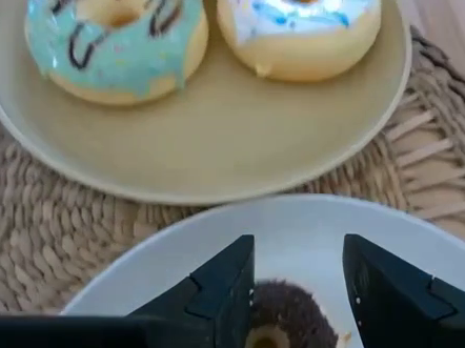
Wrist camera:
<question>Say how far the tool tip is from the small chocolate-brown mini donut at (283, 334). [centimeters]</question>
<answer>~2.7 cm.</answer>
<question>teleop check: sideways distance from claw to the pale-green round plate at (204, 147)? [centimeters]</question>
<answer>4.1 cm to the left.</answer>
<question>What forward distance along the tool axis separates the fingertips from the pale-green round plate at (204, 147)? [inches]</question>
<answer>~2.3 in.</answer>
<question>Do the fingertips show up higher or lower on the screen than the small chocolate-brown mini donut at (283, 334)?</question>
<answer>Higher.</answer>
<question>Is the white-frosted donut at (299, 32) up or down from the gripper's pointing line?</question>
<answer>Up.</answer>
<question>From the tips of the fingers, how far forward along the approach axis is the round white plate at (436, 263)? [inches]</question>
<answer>~0.6 in.</answer>
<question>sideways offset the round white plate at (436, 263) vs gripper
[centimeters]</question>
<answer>5.2 cm to the right.</answer>
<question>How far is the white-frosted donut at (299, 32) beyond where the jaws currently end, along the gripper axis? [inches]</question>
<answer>~2.7 in.</answer>
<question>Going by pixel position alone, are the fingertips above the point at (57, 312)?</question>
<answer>Yes.</answer>
